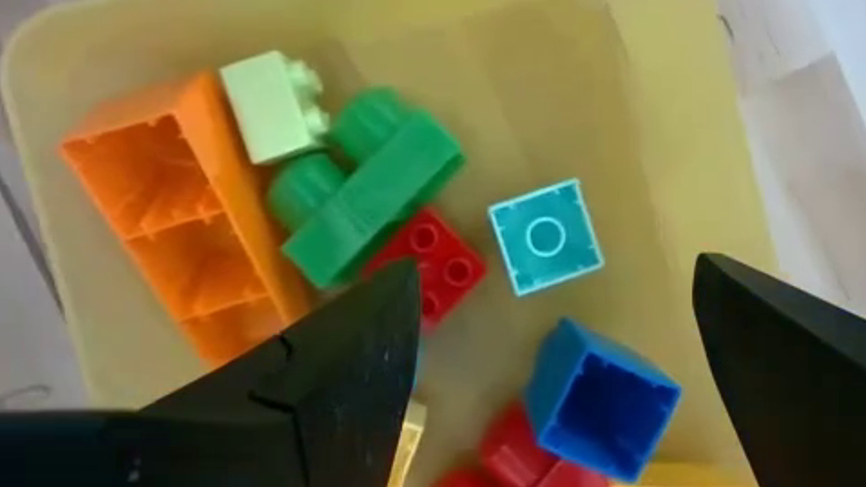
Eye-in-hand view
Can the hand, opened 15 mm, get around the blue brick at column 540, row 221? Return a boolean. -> False
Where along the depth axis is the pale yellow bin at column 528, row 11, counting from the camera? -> About 224 mm.
